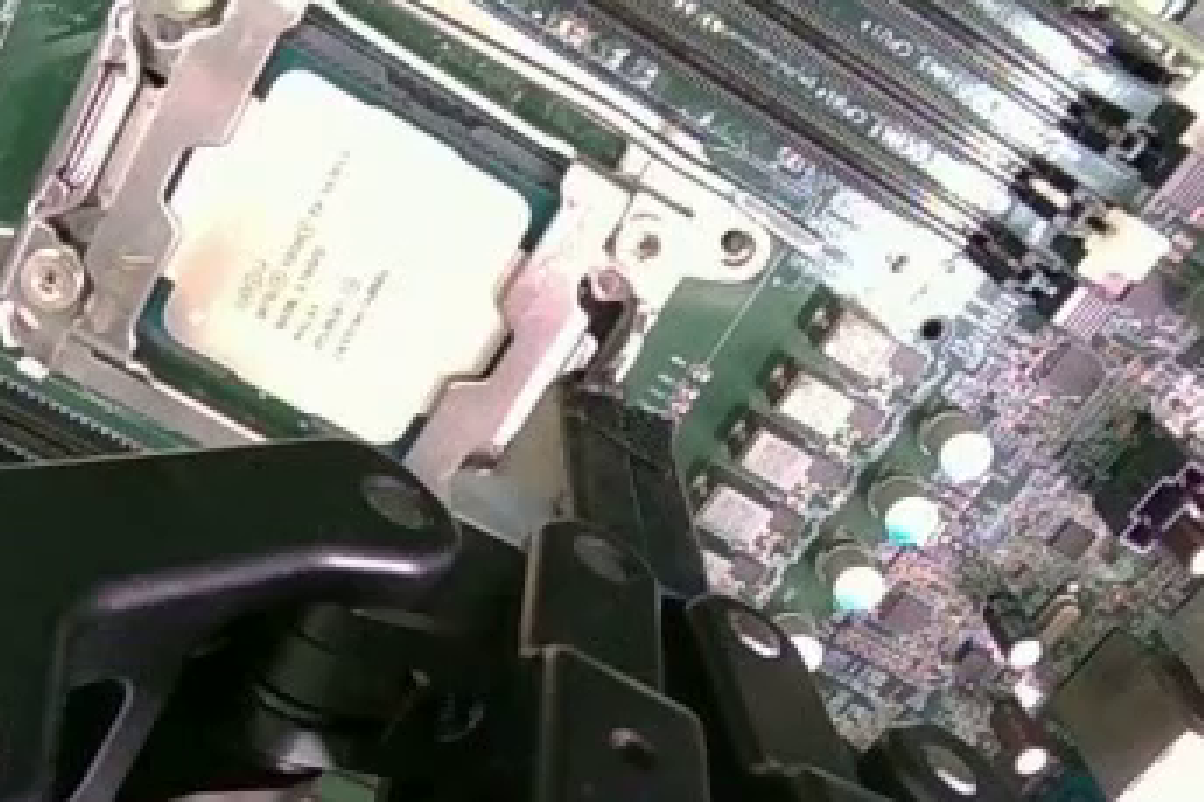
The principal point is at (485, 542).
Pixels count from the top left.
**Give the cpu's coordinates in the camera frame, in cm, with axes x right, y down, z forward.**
(-1.9, -4.1, 18.8)

